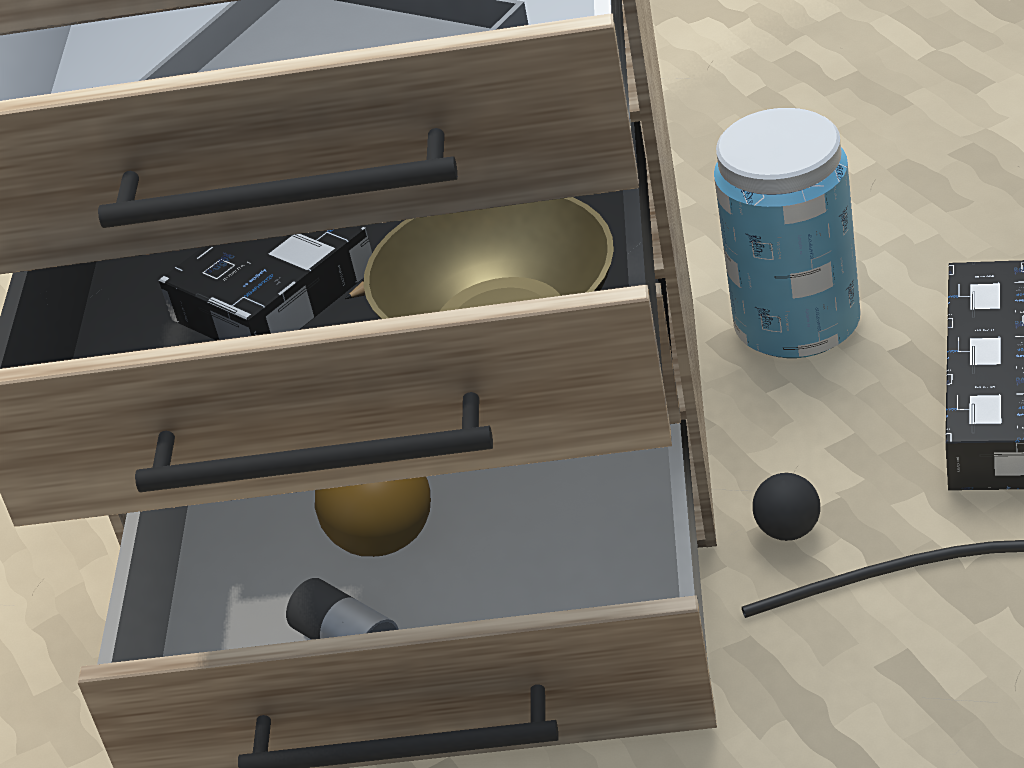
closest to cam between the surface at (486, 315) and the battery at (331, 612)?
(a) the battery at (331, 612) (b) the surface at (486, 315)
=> b
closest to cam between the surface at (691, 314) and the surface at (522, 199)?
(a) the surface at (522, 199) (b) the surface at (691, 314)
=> a
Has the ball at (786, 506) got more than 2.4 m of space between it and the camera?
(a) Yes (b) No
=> b
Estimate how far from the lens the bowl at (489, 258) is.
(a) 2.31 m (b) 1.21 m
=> b
